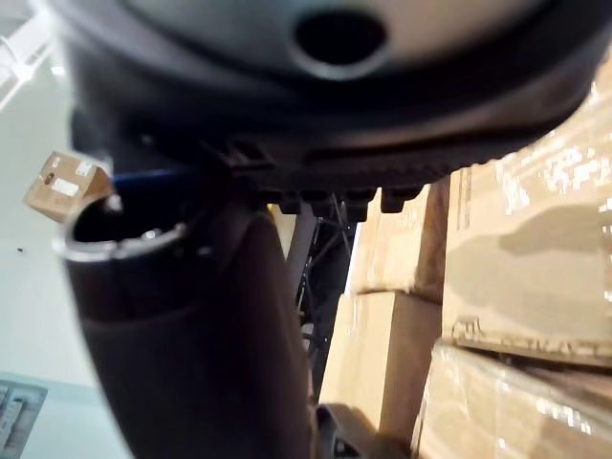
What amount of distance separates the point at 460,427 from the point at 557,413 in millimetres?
58

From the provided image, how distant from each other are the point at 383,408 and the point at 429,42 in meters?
0.251

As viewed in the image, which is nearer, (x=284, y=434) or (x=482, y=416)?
(x=284, y=434)

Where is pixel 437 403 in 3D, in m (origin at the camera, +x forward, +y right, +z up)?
(0.190, 0.082, -0.110)

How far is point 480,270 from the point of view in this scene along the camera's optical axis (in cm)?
18.3

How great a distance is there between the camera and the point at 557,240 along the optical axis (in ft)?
0.479

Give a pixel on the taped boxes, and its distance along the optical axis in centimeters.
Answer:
(516,257), 16.3 centimeters

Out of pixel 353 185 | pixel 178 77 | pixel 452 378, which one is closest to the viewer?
pixel 178 77

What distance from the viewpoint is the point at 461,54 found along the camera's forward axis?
4.6 centimetres

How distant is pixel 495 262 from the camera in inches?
6.83

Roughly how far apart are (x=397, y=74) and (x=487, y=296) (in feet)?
0.551

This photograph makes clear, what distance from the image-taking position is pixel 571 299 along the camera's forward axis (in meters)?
0.134

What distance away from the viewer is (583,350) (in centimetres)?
12.4

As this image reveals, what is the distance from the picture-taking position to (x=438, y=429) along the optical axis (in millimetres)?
183

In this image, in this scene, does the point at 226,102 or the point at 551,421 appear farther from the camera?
the point at 551,421

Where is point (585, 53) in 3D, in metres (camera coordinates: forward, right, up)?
(0.046, 0.045, 0.030)

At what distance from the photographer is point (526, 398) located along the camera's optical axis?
139mm
